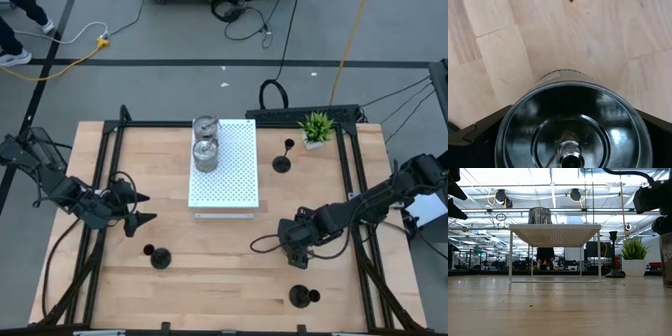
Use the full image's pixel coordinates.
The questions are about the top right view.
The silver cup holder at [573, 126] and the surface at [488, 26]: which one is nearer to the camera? Looks like the silver cup holder at [573, 126].
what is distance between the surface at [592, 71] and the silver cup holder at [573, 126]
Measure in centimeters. Approximately 9.4 cm.
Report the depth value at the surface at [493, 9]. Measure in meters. The depth is 0.150 m.
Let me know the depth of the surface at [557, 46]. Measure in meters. It's 0.154 m away.
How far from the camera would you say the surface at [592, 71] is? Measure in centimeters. It's roughly 15.7 cm from the lens.
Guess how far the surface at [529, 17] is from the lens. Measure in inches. Roughly 5.9 in from the viewpoint.
